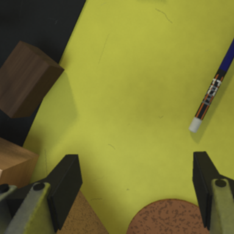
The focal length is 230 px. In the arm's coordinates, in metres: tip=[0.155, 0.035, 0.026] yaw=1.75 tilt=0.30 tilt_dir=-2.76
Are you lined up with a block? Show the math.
Block: pixel (25, 80)
Where the gripper would land: (150, 140)
Error right in the image: about -0.097 m
Error up in the image: about 0.054 m
Image right, in the arm's axes = (cos(yaw), sin(yaw)) = (cos(1.75), sin(1.75)) = (-0.178, 0.984)
Image up, in the arm's axes = (-sin(yaw), cos(yaw)) = (-0.984, -0.178)
Move = error right * image right + error up * image up = -0.097 * (-0.178, 0.984) + 0.054 * (-0.984, -0.178) = (-0.036, -0.105) m
New position = tip + move = (0.155, 0.035) + (-0.036, -0.105) = (0.119, -0.070) m
Distance to move = sqrt((-0.036)^2 + (-0.105)^2) = 0.111 m
Lined up (within 0.02 m)? 0.111 >= 0.02, so no
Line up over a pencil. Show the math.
Pencil: pixel (224, 67)
Where the gripper would land: (150, 140)
Error right in the image: about 0.065 m
Error up in the image: about 0.062 m
Image right, in the arm's axes = (cos(yaw), sin(yaw)) = (cos(1.75), sin(1.75)) = (-0.178, 0.984)
Image up, in the arm's axes = (-sin(yaw), cos(yaw)) = (-0.984, -0.178)
Move = error right * image right + error up * image up = 0.065 * (-0.178, 0.984) + 0.062 * (-0.984, -0.178) = (-0.073, 0.053) m
New position = tip + move = (0.155, 0.035) + (-0.073, 0.053) = (0.082, 0.088) m
Distance to move = sqrt((-0.073)^2 + 0.053^2) = 0.090 m
Lined up already (within 0.02 m)? 0.090 >= 0.02, so no
